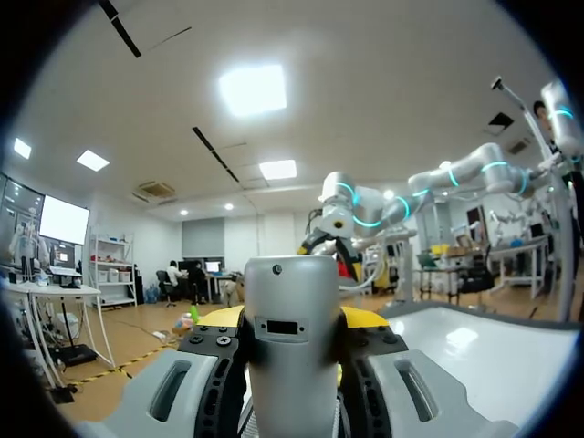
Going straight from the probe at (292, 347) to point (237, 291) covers 364 centimeters.
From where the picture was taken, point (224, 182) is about 362 centimeters away.
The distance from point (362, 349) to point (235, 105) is 218 centimeters.
